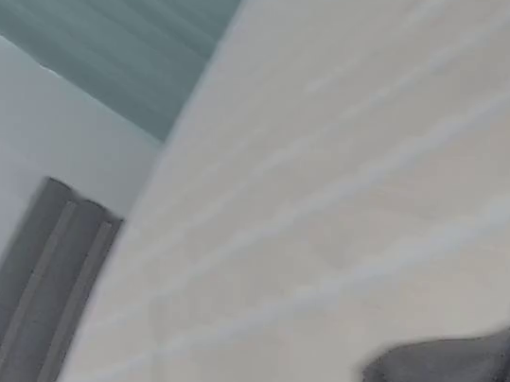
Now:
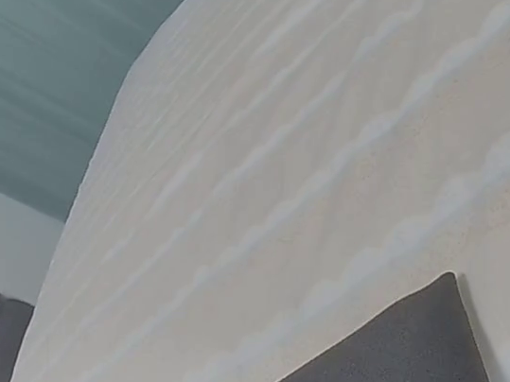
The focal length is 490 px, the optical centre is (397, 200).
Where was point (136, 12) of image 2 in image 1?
out of view
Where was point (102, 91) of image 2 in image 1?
out of view
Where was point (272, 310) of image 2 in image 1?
out of view
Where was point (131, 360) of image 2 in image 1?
[419, 169]
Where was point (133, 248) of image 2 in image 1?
[371, 68]
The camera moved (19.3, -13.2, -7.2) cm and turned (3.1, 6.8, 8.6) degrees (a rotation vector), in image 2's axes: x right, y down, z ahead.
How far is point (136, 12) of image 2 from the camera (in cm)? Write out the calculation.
Same point in image 1: out of view, so can't triangulate
Estimated depth ~ 153.4 cm
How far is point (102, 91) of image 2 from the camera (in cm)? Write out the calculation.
Same point in image 1: out of view, so can't triangulate
Estimated depth ~ 176.0 cm
